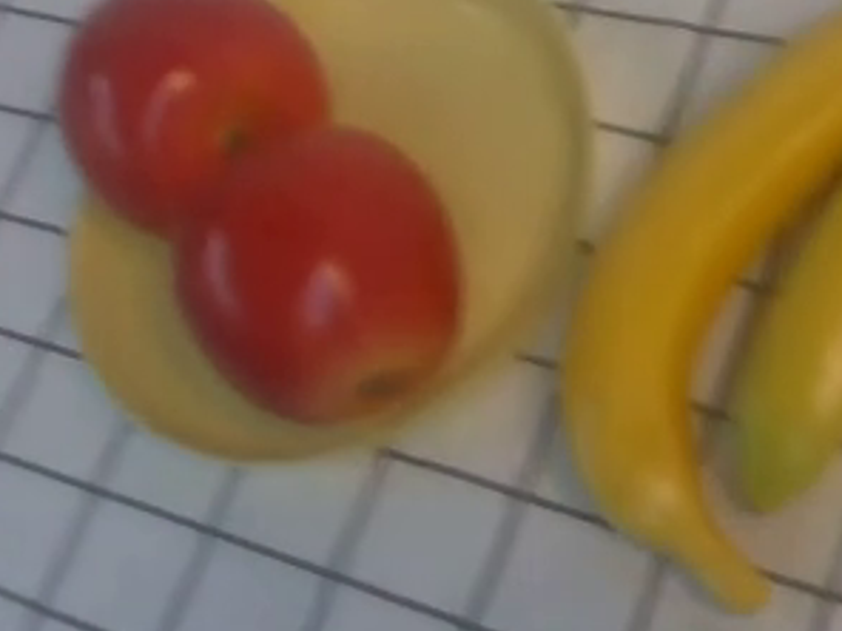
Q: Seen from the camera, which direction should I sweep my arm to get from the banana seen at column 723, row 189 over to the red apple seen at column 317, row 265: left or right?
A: Left.
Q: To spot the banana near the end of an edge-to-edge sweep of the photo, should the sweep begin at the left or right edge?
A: Left.
